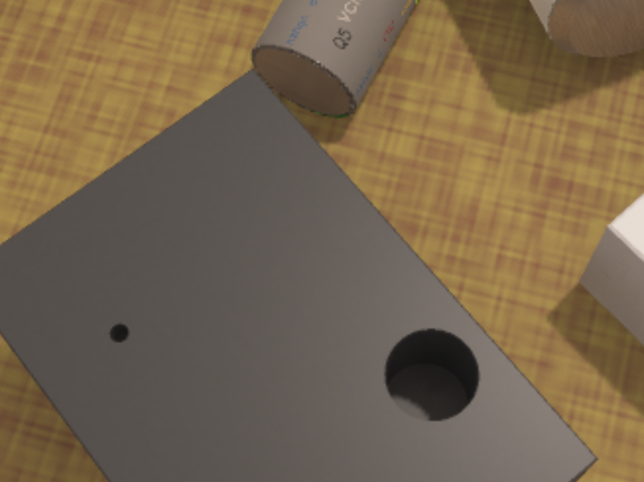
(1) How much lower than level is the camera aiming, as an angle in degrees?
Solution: 69
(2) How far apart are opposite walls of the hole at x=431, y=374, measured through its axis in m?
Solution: 0.021
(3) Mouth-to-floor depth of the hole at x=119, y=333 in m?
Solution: 0.007
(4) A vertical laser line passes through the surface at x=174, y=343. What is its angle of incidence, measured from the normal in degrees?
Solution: 0
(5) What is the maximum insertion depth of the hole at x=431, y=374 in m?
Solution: 0.030
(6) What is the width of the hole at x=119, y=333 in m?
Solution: 0.004
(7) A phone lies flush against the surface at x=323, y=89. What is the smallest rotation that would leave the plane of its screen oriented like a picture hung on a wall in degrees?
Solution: 0
